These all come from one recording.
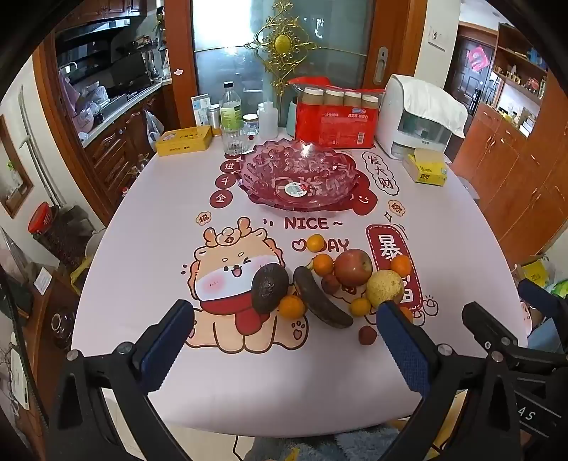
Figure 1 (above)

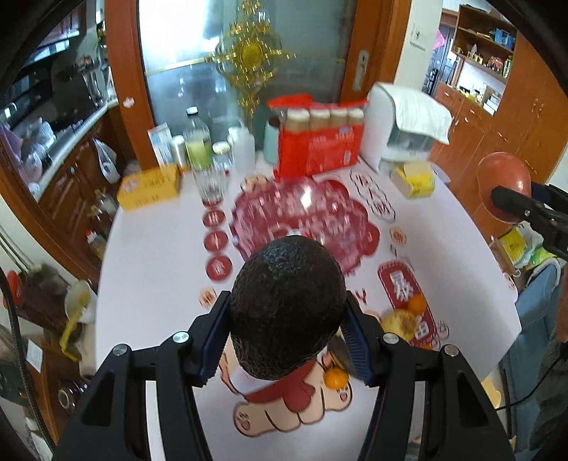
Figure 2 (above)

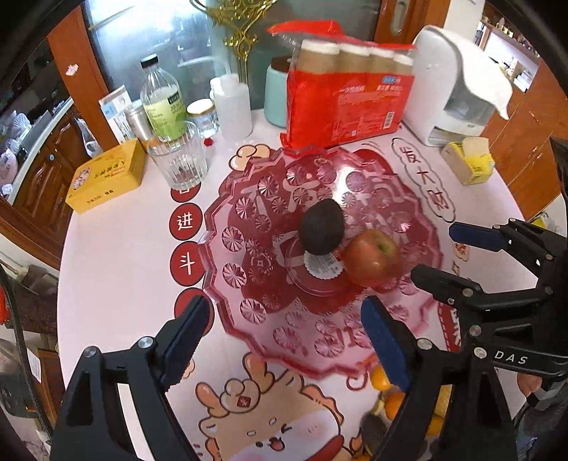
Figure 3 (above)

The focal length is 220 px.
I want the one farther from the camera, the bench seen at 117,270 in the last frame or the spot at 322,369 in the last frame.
the bench seen at 117,270 in the last frame
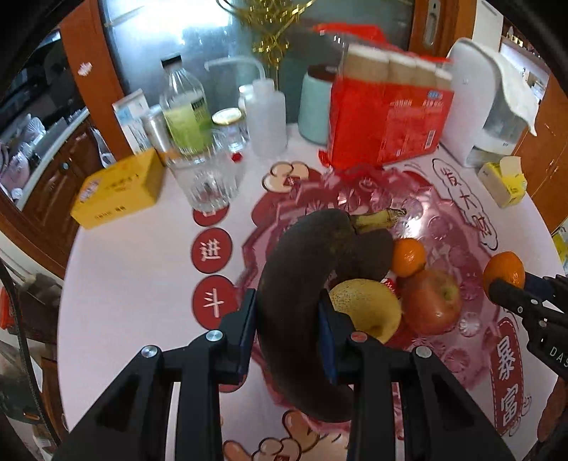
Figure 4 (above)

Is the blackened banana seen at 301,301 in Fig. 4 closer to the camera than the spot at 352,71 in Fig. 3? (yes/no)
yes
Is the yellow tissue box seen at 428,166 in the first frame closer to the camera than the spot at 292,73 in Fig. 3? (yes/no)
no
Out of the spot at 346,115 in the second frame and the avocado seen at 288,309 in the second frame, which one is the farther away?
the spot at 346,115 in the second frame
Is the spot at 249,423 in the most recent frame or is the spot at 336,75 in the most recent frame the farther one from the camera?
the spot at 336,75 in the most recent frame
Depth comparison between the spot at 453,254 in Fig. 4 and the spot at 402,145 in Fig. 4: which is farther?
the spot at 402,145 in Fig. 4
